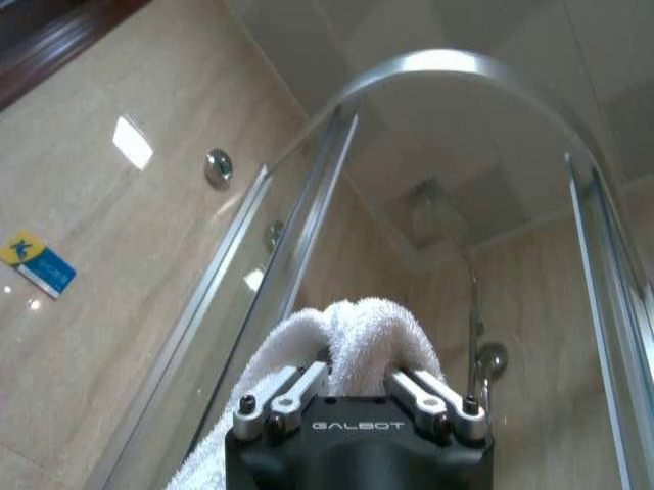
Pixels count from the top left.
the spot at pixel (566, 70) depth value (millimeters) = 1015
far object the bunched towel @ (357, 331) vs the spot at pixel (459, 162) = spot at pixel (459, 162)
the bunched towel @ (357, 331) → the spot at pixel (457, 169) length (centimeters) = 124
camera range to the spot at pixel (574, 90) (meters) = 1.03
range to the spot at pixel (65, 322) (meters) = 0.73
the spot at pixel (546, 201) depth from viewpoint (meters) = 1.25
